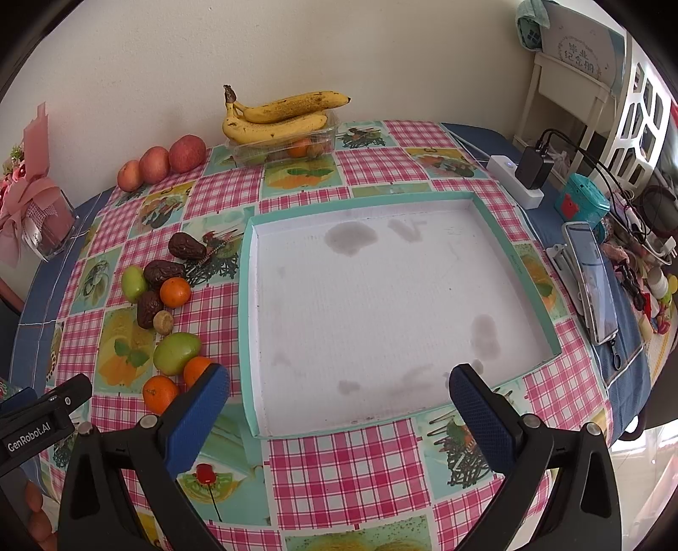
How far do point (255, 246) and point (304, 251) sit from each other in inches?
2.25

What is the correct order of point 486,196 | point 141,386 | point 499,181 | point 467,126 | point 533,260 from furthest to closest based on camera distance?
point 467,126 → point 499,181 → point 486,196 → point 533,260 → point 141,386

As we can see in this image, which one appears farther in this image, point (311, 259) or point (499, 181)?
point (499, 181)

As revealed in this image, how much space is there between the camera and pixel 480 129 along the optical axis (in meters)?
0.471

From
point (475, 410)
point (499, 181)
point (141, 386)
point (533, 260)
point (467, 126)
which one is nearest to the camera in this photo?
point (475, 410)

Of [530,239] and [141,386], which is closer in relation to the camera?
[141,386]

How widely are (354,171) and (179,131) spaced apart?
0.400m

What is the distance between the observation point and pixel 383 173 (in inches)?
13.52

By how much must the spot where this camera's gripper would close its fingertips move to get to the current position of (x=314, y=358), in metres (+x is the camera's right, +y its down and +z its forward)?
(-0.022, 0.022, 0.091)

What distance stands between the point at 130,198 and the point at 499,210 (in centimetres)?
66.5

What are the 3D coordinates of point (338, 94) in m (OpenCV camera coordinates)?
(0.001, -0.319, 0.333)

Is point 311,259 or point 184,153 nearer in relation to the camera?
point 311,259

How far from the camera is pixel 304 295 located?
0.253 m

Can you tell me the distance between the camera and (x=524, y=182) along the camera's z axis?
0.306 metres

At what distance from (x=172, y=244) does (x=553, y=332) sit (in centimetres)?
43.5

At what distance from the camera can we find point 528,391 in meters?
0.189

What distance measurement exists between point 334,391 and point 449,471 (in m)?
0.122

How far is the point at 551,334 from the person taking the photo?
192 mm

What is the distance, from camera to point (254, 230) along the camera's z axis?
28.5cm

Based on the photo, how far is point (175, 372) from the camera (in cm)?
19.5

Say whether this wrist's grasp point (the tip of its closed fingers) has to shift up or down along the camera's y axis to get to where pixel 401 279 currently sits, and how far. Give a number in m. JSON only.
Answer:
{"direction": "up", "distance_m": 0.049}

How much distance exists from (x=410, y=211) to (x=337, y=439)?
26.5 centimetres

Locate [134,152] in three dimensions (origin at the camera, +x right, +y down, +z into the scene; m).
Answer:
(-0.467, -0.319, 0.393)

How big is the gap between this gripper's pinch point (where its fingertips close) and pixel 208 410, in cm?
6.9

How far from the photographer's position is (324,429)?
0.622ft

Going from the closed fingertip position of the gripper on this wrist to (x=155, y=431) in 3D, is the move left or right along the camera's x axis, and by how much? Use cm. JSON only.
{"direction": "left", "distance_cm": 5.6}

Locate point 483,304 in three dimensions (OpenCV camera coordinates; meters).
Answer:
(0.151, 0.013, 0.239)
